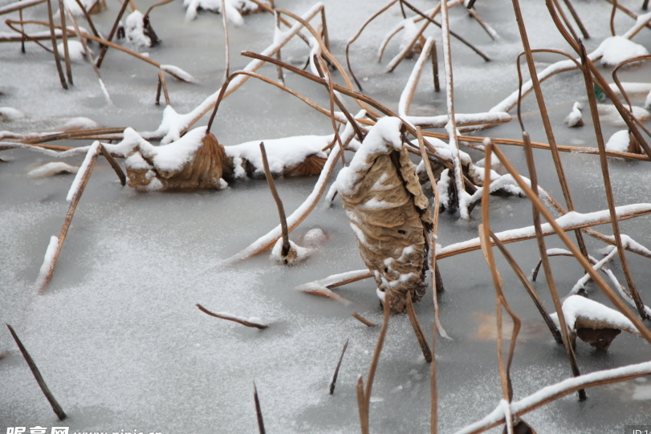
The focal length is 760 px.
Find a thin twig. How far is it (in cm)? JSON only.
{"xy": [277, 202], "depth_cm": 121.0}
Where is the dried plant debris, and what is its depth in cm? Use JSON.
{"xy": [388, 212], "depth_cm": 113.3}
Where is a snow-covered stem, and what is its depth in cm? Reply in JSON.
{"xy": [609, 183], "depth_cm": 105.7}
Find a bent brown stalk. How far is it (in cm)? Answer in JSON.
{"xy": [38, 376], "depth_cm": 103.3}
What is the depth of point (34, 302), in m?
1.269
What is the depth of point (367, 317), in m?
1.210
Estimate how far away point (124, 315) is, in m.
1.236
